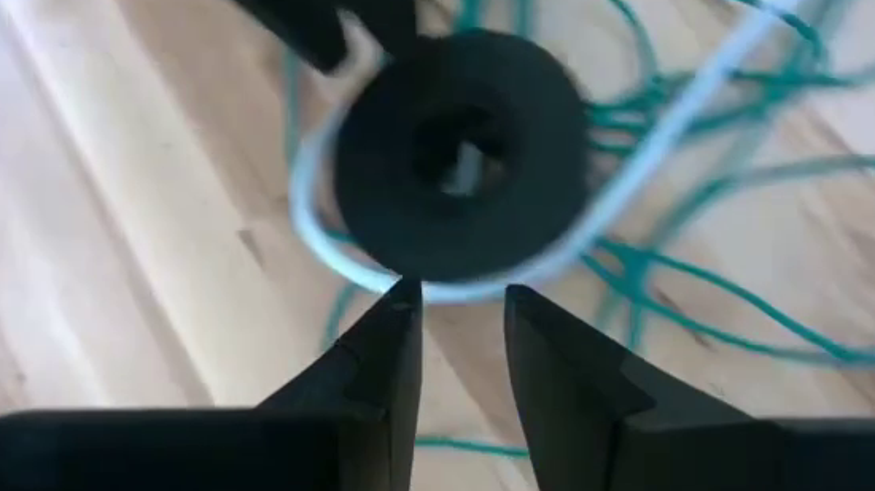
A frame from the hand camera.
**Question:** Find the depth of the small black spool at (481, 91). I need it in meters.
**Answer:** approximately 0.133 m

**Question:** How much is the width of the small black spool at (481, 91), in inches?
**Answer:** approximately 2.6 in

